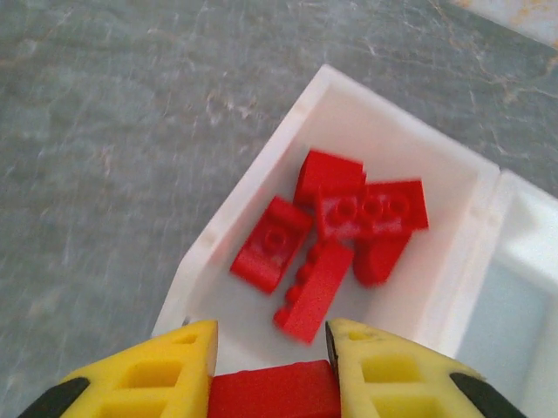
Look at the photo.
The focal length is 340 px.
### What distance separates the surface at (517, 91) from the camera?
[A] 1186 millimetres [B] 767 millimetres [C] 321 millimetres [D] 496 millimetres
[C]

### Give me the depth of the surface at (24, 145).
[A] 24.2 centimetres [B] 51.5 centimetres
[A]

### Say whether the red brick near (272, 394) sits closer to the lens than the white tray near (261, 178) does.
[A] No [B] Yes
[B]

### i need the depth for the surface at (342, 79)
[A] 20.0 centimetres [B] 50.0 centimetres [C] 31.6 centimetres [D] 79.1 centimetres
[A]

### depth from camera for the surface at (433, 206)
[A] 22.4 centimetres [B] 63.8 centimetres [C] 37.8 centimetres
[A]

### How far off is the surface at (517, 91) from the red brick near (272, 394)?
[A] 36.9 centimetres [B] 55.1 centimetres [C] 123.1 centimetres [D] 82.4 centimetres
[A]

